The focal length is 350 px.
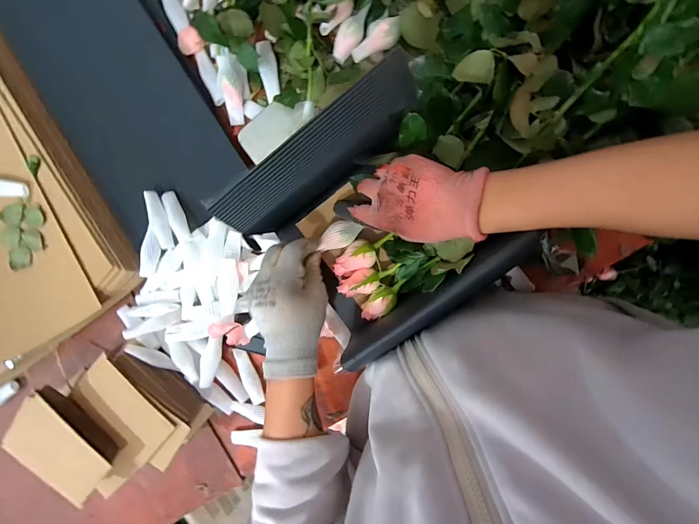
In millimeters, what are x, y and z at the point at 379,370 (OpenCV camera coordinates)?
(30, 107, 343)

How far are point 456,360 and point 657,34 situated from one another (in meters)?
0.310

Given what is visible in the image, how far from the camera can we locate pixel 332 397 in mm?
518

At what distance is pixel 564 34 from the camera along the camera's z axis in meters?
0.344

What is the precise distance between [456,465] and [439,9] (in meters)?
0.519

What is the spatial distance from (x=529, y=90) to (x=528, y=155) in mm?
61

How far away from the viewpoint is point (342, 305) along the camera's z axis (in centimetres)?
41.2

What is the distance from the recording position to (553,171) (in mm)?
278

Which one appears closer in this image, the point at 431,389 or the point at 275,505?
the point at 431,389

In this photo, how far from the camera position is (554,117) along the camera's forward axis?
33.6cm

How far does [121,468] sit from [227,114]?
547mm

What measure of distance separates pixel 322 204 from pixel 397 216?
0.113 meters

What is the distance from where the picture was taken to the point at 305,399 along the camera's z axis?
34.0cm

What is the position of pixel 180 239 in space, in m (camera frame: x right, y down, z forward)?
(-0.242, -0.031, 0.501)

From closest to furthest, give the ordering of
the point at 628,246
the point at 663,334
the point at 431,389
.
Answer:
the point at 663,334
the point at 431,389
the point at 628,246

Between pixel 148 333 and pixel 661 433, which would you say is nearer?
pixel 661 433

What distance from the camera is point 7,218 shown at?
0.534 m

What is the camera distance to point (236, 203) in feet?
1.038

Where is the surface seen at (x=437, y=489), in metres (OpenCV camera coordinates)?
(0.052, 0.133, 0.203)

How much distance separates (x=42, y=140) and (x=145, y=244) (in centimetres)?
23.2

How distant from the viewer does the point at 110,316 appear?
0.574 m

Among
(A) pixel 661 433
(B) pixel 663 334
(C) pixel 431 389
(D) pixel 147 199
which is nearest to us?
(A) pixel 661 433

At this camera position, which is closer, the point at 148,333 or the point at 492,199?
the point at 492,199
